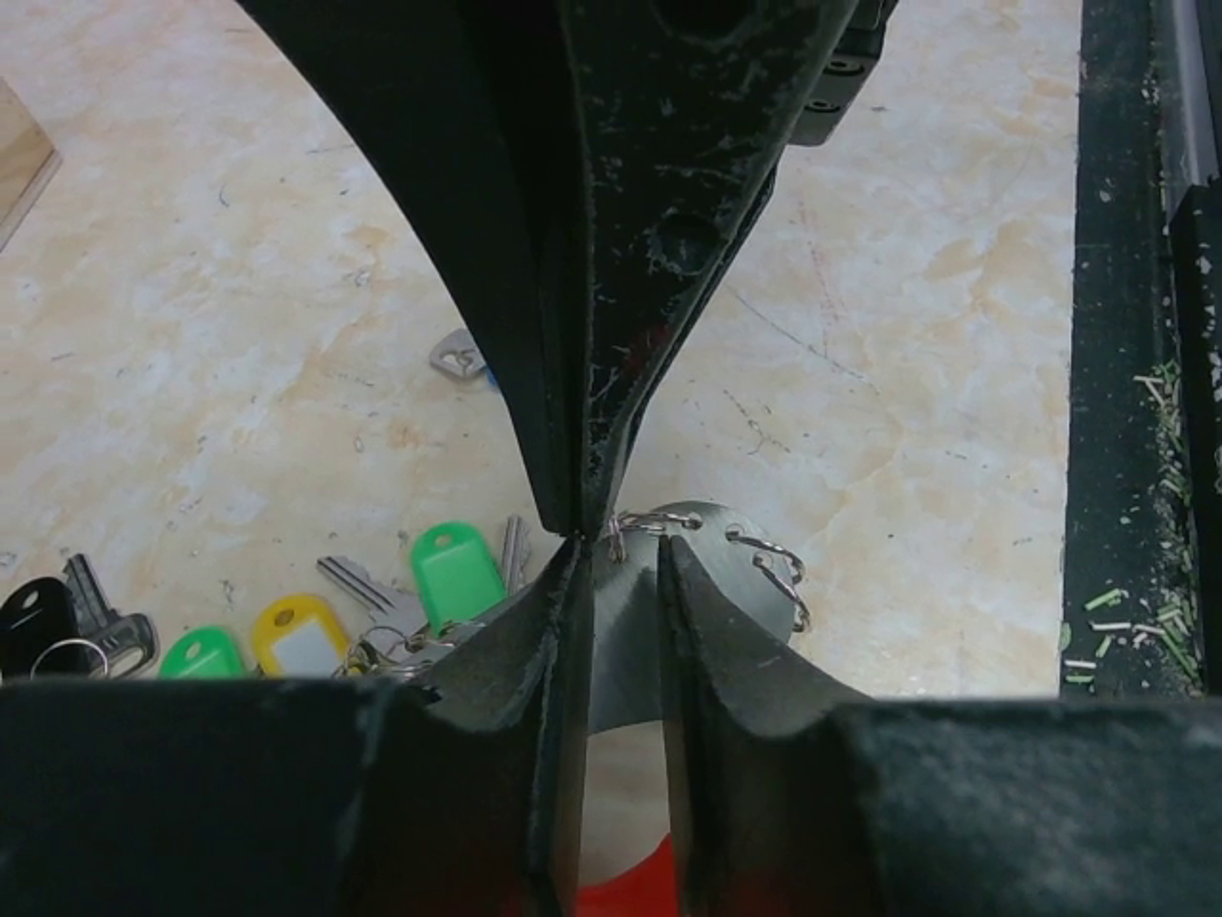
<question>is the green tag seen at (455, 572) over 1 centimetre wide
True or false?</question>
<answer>True</answer>
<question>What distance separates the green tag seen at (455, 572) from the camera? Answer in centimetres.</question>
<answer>21.4 centimetres</answer>
